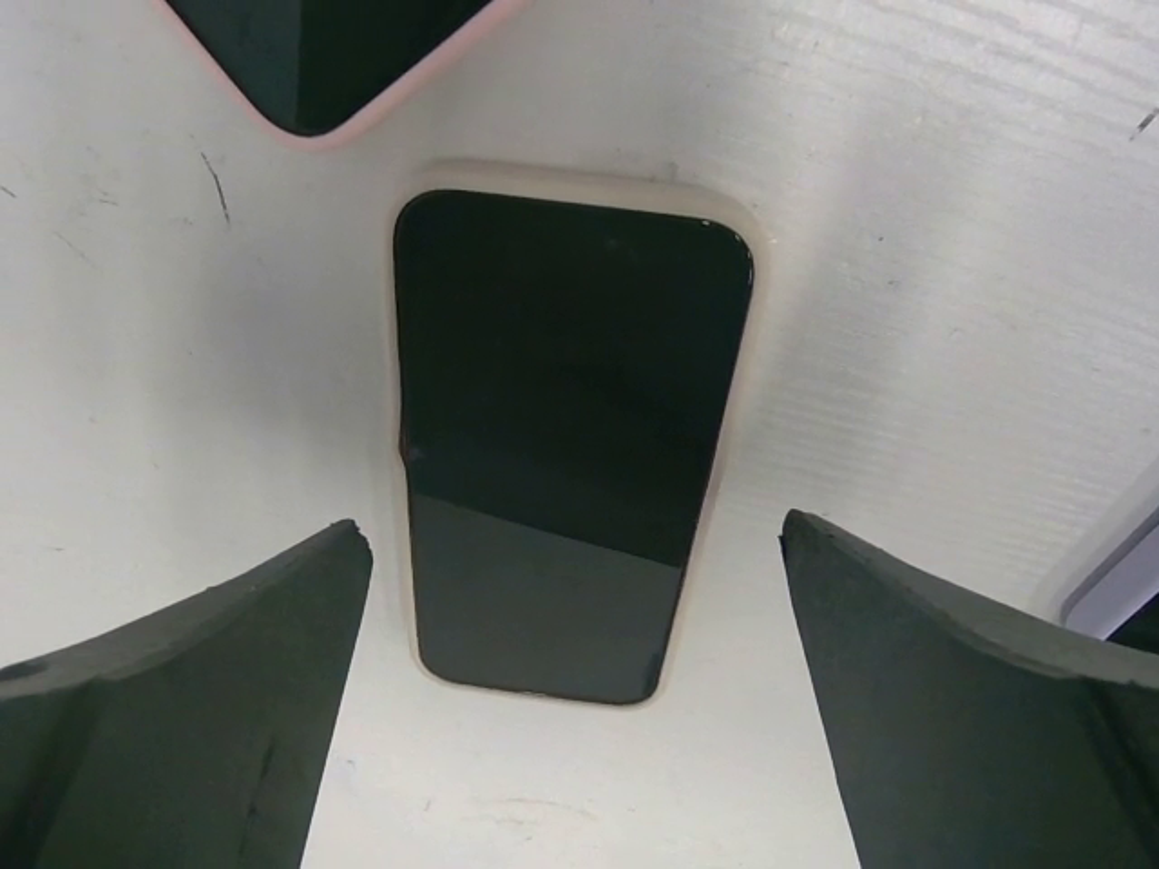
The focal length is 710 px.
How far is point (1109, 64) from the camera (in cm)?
12.1
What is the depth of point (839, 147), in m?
0.13
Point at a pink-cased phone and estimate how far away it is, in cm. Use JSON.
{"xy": [326, 46], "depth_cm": 12.0}
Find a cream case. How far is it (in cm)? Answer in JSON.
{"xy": [562, 444], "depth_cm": 16.8}
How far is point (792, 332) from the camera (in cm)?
15.4
